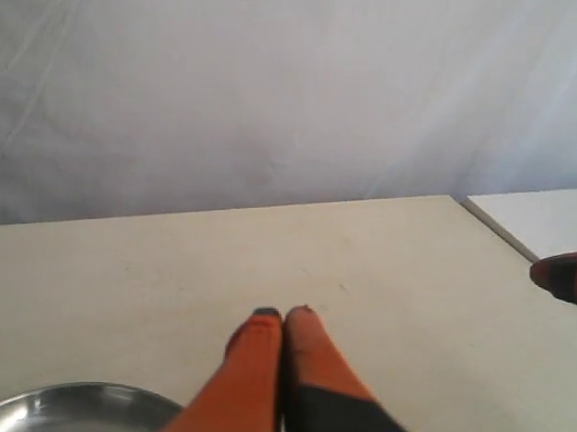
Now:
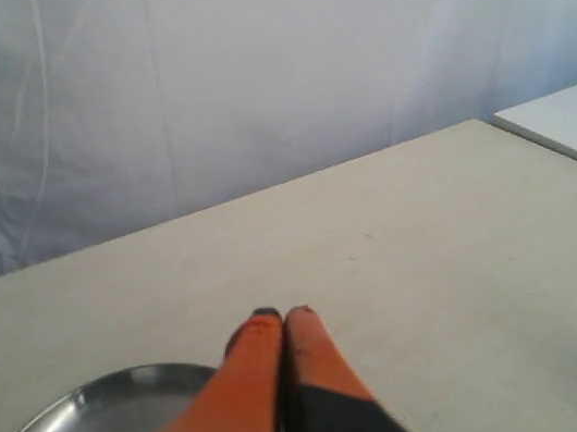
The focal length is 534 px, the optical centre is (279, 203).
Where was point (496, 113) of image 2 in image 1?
[469, 196]
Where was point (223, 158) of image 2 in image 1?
[211, 164]
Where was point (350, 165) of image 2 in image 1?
[332, 210]
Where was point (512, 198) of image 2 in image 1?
[478, 289]
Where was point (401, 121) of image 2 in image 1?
[380, 179]
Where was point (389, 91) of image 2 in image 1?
[380, 149]
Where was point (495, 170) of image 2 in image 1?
[464, 256]
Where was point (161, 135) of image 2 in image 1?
[160, 122]
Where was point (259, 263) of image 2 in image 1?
[236, 289]
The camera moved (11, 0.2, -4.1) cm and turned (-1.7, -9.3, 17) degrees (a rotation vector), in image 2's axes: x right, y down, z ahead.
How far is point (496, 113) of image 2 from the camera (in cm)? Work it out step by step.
Match in image 1: (469, 196)
Lens distortion: small
Corrected for the turn = (469, 196) rotated by (1.7, 9.3, -17) degrees = (559, 106)
Shift in x = 559 - 496 = 63 px
Pixels from centre = 559 - 279 = 280 px
Depth = (focal length * move right - pixels from centre * move ahead) / shift = (534 * 11 - 280 * (-4.1)) / 63 = (5874 - (-1148)) / 63 = 7022 / 63 = 111.5 cm
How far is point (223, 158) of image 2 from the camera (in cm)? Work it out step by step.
Match in image 1: (211, 164)
Lens distortion: small
Corrected for the turn = (211, 164) rotated by (1.7, 9.3, -17) degrees = (286, 157)
Shift in x = 286 - 223 = 63 px
Pixels from centre = 286 - 279 = 7 px
Depth = (focal length * move right - pixels from centre * move ahead) / shift = (534 * 11 - 7 * (-4.1)) / 63 = (5874 - (-28.7)) / 63 = 5902.7 / 63 = 93.7 cm
